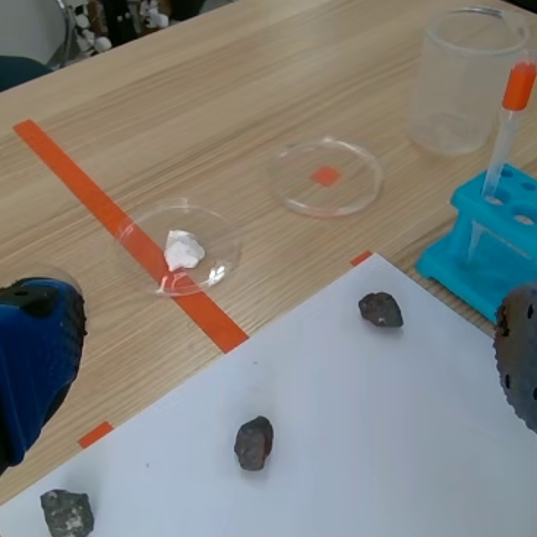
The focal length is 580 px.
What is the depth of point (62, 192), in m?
0.465
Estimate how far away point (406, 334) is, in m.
0.368
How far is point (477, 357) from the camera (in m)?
0.355
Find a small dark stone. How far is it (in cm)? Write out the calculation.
Pixel: (69, 520)
Endpoints: (47, 521), (91, 510)
Size in pixels = √((91 − 47)² + (521 − 510)²) = 45 px
Real size ≈ 2.1 cm
Distance = focal length × real size ÷ size in pixels = 580 × 2.1 ÷ 45 = 27.1 cm
